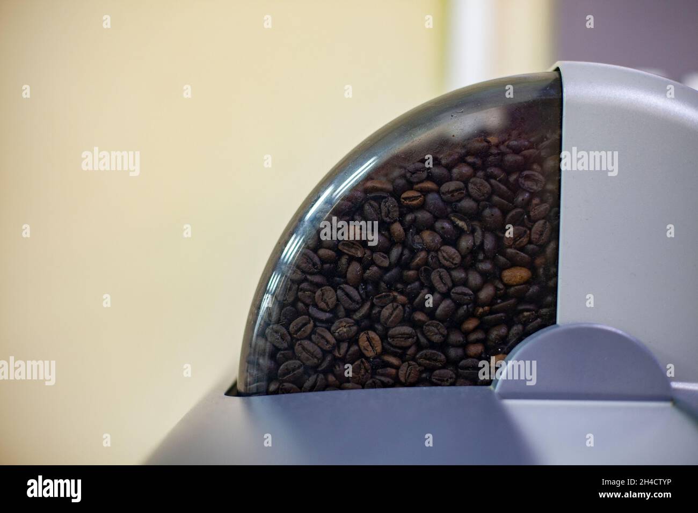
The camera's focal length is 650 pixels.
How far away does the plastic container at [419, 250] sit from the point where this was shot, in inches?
9.8 in

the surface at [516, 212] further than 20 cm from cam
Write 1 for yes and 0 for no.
1

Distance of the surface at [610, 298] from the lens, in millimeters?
248 mm

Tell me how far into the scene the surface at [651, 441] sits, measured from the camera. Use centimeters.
22.1 cm

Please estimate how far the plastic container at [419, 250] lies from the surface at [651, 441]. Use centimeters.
10.4 cm

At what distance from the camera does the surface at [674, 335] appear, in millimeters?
248 mm

